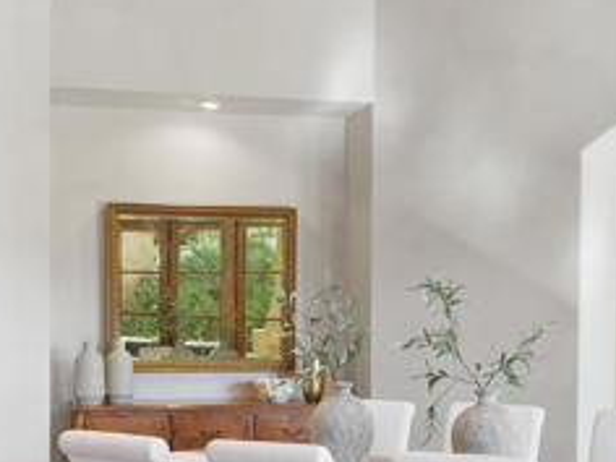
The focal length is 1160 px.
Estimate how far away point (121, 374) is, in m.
6.993
